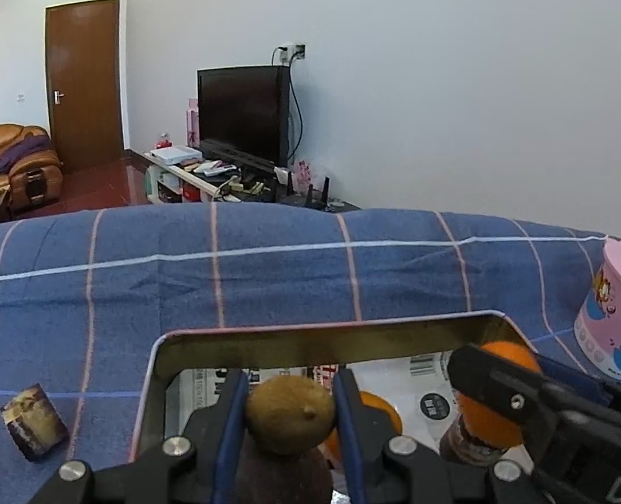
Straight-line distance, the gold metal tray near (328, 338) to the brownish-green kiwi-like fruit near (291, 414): 0.086 metres.
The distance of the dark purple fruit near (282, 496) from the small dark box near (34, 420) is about 0.127 metres.
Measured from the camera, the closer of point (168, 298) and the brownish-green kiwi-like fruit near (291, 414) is the brownish-green kiwi-like fruit near (291, 414).
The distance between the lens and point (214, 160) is 1.817 metres.
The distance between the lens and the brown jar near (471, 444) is 0.133 metres.
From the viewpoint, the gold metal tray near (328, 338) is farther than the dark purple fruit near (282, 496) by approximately 0.082 metres.
